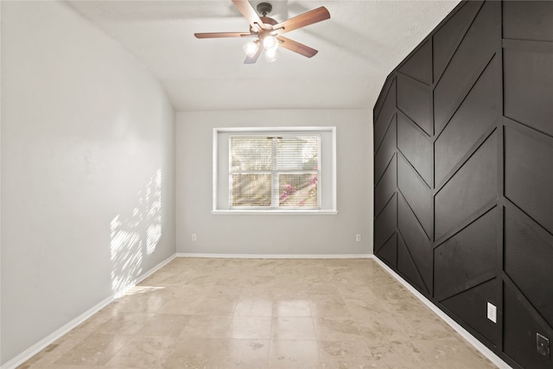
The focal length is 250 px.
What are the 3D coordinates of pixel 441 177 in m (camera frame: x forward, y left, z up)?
(2.35, -1.54, 0.06)

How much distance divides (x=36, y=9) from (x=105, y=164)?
4.27 feet

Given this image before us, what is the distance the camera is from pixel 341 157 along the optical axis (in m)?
4.27

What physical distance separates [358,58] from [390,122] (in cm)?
97

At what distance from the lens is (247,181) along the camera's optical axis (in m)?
4.65

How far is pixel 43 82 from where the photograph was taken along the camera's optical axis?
1911 millimetres

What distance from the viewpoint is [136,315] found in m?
2.37

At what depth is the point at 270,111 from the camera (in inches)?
170

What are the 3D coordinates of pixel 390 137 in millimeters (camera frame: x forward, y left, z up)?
(3533, -1589, 652)

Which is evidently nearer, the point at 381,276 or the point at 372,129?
the point at 381,276

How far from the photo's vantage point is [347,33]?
8.57 feet

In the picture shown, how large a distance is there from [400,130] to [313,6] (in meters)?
1.81

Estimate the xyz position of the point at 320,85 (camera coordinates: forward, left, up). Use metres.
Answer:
(3.88, -0.67, 1.53)

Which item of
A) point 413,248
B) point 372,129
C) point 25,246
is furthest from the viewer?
point 372,129

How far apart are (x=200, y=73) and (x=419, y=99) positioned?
111 inches

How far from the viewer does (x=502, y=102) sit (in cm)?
169

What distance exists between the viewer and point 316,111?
429 centimetres

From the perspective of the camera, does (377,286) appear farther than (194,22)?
Yes

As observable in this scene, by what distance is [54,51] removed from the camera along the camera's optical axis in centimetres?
201

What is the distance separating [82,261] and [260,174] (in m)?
2.92

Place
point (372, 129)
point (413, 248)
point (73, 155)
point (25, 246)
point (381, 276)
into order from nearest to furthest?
point (25, 246) → point (73, 155) → point (413, 248) → point (381, 276) → point (372, 129)

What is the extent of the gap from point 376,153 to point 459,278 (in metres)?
2.38

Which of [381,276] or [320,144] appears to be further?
[320,144]
